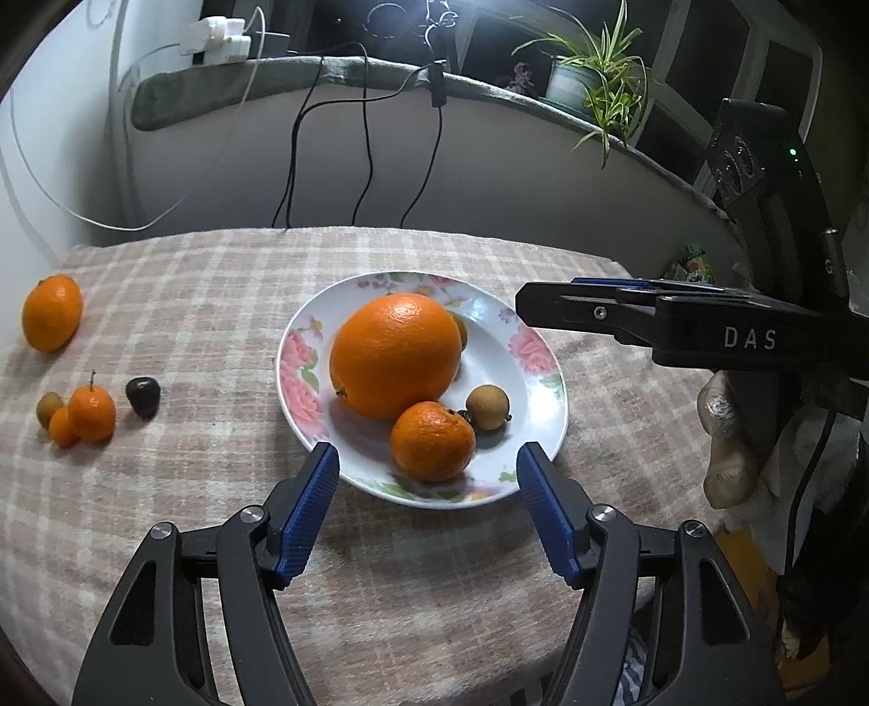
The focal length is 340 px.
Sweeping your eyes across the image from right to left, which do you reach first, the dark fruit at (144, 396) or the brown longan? the brown longan
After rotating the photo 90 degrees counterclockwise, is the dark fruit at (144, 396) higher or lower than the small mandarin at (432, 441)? lower
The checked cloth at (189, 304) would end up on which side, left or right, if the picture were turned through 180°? right
